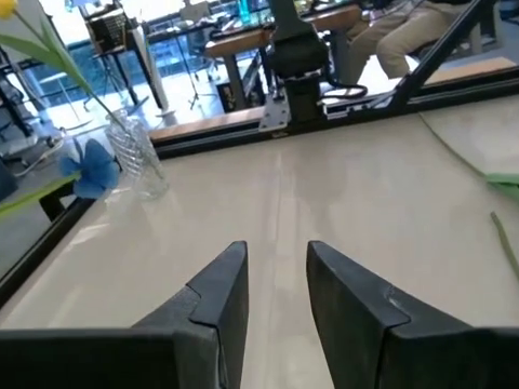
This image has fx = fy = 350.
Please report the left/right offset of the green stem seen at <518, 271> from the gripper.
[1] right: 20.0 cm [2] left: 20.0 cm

1

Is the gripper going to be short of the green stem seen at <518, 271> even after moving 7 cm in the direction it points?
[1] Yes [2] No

1

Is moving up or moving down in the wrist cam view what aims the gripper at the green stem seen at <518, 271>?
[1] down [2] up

1

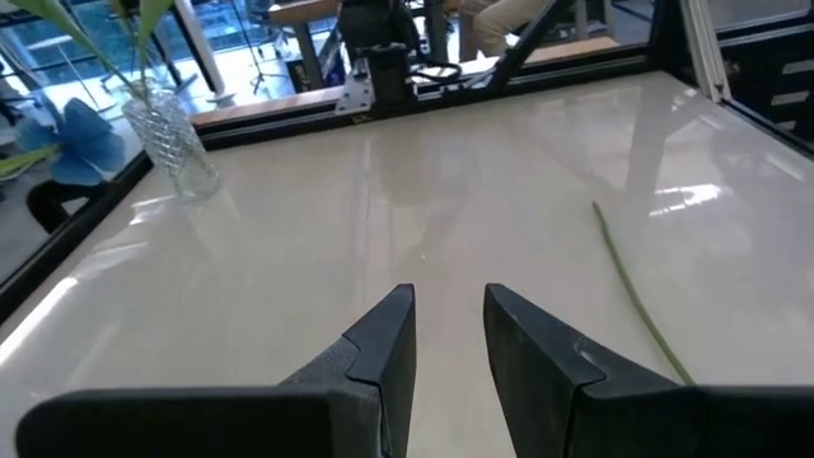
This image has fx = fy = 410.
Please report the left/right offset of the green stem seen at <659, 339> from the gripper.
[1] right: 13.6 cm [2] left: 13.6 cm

1

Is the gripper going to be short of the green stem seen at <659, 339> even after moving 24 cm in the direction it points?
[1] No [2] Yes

1

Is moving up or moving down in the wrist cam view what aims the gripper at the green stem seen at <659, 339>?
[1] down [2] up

1

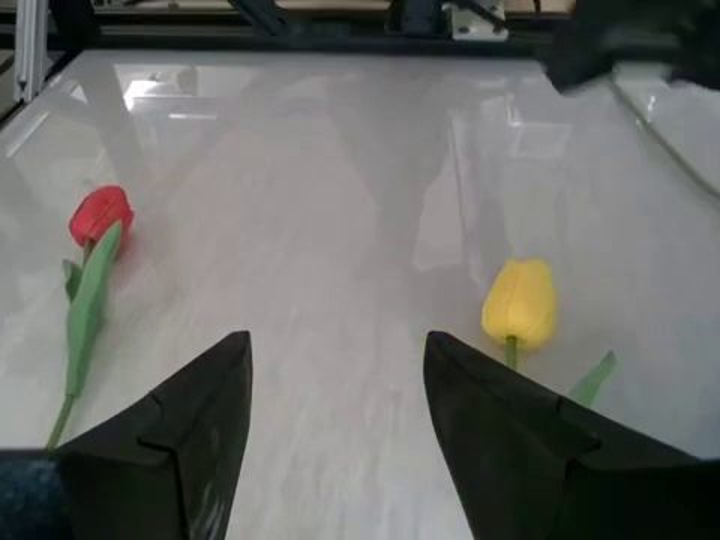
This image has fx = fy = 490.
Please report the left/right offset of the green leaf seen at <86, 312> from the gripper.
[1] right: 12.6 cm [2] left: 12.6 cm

2

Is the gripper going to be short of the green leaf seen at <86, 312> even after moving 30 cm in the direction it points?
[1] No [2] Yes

1

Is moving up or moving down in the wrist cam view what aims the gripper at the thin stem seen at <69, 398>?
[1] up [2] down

2

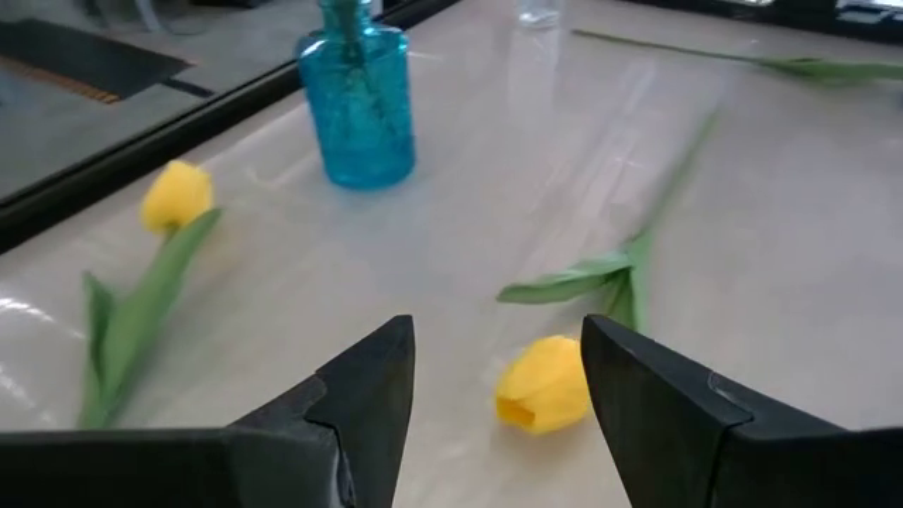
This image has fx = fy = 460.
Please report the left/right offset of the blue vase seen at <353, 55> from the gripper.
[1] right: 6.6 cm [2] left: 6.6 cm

2

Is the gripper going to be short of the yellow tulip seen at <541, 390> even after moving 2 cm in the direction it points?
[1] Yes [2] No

1

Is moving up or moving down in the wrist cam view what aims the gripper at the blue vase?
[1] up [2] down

1

